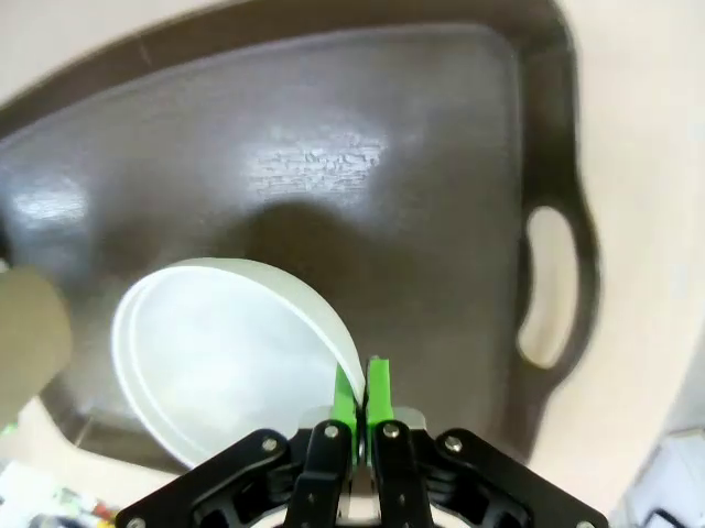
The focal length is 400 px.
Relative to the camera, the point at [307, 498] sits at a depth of 7.9 centimeters.
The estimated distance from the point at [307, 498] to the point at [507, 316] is 15.6 centimeters.
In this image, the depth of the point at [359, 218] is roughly 18.9 centimeters.
